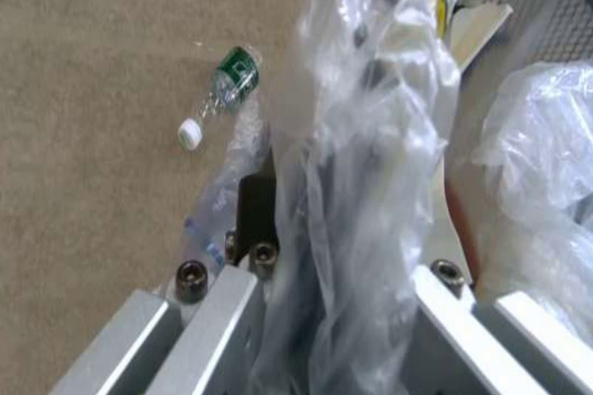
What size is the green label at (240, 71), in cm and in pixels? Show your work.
Physical span ~ 4.4 cm
Edges: (231, 79), (253, 62)
Apparent span = sqrt((253 - 231)**2 + (79 - 62)**2) = 28 px
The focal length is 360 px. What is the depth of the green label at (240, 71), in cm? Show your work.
Depth = focal length * physical span / apparent span = 360 * 4.4 / 28 = 56.6 cm
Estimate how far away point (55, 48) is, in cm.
50.0
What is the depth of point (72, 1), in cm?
52.7
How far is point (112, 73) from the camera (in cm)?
51.6
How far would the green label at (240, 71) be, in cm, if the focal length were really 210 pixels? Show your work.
Depth = focal length * physical span / apparent span = 210 * 4.4 / 28 = 33.0 cm
